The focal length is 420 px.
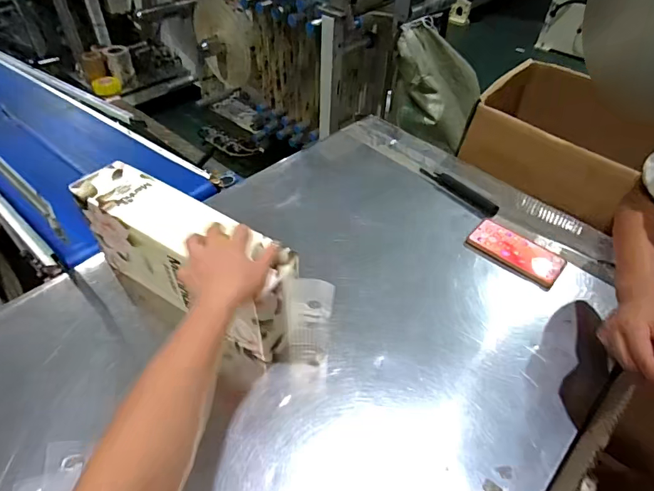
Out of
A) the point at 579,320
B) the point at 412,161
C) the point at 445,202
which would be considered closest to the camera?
the point at 579,320

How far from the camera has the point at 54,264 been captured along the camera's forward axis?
71.3 centimetres

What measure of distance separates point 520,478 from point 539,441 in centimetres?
5.5

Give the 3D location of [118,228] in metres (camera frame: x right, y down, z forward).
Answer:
(-0.287, -0.023, 0.582)

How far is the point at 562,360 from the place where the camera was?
60.1 cm

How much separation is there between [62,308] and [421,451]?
56.1 centimetres

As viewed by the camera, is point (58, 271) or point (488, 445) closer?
point (488, 445)

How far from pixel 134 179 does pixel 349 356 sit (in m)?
0.41

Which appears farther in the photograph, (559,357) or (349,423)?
(559,357)

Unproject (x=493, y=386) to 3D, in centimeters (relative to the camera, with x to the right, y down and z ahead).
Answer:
(23.0, 19.4, 57.4)

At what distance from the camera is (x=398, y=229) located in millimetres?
767

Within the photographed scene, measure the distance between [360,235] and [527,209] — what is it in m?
0.38

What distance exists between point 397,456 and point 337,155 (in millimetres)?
593

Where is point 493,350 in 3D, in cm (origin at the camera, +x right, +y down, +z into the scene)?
(24.7, 15.5, 62.0)

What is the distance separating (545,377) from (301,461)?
35.4cm

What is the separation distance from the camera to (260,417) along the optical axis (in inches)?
21.37

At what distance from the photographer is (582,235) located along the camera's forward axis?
0.80 m

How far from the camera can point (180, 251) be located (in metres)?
0.53

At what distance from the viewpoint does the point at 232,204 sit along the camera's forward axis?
0.82 meters

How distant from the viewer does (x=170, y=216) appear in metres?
0.57

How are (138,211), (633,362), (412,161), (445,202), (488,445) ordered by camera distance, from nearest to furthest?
(633,362), (488,445), (138,211), (445,202), (412,161)

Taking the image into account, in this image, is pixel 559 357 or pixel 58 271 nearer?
pixel 559 357

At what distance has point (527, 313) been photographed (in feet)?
2.18
